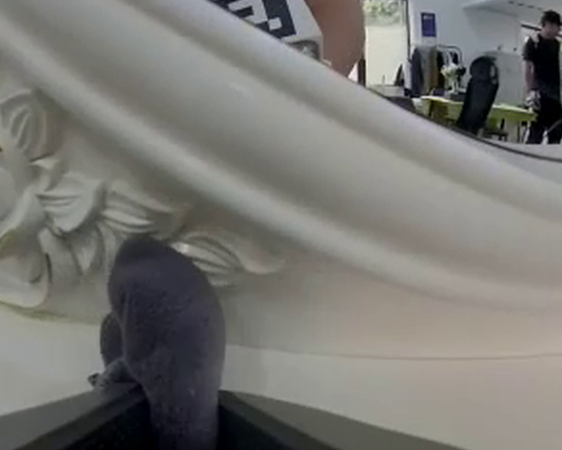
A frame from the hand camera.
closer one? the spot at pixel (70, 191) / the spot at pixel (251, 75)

spot at pixel (251, 75)

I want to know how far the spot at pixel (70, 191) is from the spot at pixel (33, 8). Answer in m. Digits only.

0.069

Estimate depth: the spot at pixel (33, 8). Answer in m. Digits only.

0.054

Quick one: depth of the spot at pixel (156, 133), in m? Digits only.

0.074

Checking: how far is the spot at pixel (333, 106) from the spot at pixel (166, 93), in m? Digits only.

0.042

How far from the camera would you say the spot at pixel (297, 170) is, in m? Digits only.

0.078

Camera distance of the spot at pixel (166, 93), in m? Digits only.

0.069

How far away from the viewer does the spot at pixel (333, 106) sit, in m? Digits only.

0.073

